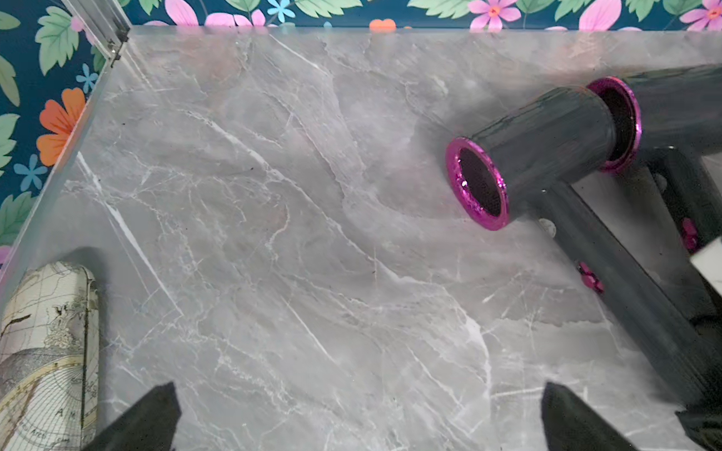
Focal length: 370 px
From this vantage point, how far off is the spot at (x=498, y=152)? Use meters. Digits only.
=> 0.269
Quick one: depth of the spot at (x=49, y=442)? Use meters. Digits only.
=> 0.243
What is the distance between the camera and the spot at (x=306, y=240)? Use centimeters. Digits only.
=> 32.4
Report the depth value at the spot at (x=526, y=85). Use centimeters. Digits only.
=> 38.5
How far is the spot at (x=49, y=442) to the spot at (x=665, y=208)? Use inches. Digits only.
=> 19.1
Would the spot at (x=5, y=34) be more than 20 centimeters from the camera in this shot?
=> yes
